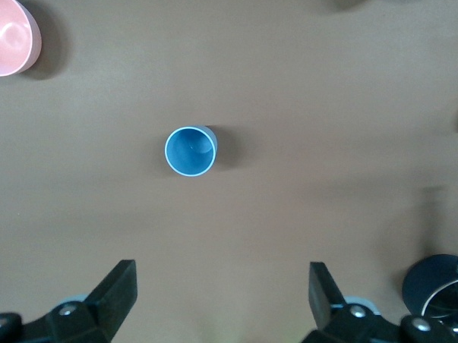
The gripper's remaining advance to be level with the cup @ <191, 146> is 0.404 m.
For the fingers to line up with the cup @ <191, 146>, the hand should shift 0.087 m left.
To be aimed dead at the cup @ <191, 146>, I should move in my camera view up.
